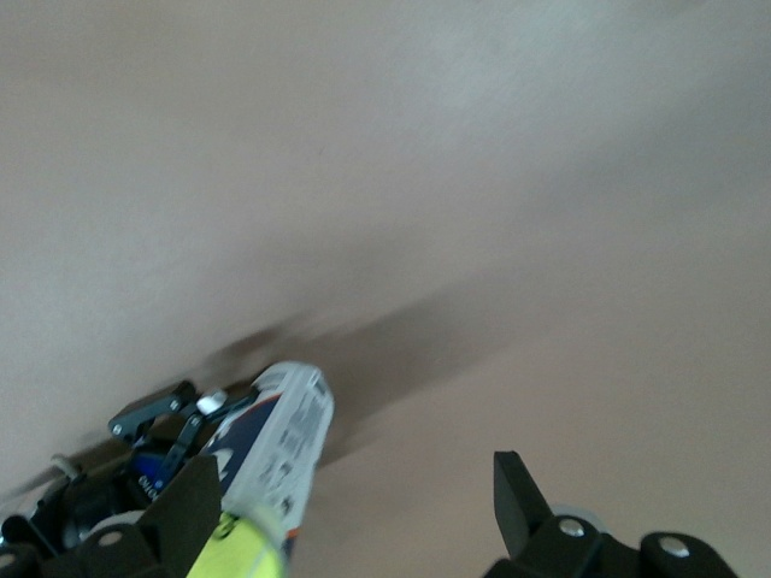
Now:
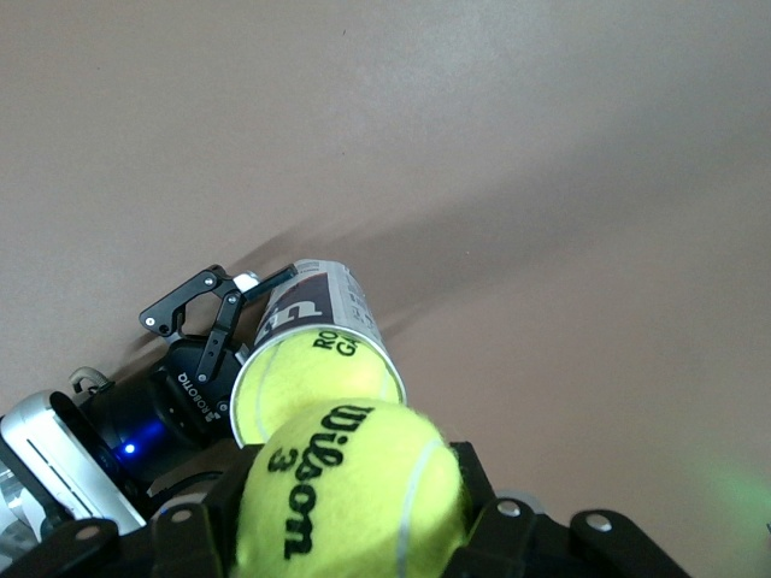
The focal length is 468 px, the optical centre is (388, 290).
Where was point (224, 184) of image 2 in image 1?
[205, 288]
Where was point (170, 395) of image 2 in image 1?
[129, 496]
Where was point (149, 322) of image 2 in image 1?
[117, 429]
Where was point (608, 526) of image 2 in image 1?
on the gripper
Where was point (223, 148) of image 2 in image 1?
[205, 256]
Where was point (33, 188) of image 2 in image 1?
[38, 282]
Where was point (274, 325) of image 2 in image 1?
hidden
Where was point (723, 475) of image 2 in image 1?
out of view
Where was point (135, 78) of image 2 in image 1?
[129, 191]
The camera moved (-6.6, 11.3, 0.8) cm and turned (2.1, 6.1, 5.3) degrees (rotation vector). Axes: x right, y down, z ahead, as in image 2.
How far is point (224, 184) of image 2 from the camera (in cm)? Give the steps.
In image 1: (205, 288)
Lens distortion: small
Corrected for the turn = (205, 288) rotated by (-2.1, -6.1, -5.3) degrees = (146, 326)
Shift in y = 326 - 184 = 142 px
Pixels from centre = 326 - 290 = 36 px
Depth = (focal length * move down - pixels from centre * move ahead) / shift = (468 * 11.3 - 36 * 0.8) / 142 = (5288.4 - 28.8) / 142 = 5259.6 / 142 = 37.0 cm
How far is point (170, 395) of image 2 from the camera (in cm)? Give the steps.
In image 1: (129, 496)
Lens distortion: small
Corrected for the turn = (129, 496) rotated by (-2.1, -6.1, -5.3) degrees = (77, 559)
Shift in y = 559 - 395 = 164 px
Pixels from centre = 559 - 290 = 269 px
Depth = (focal length * move down - pixels from centre * move ahead) / shift = (468 * 11.3 - 269 * 0.8) / 164 = (5288.4 - 215.2) / 164 = 5073.2 / 164 = 30.9 cm
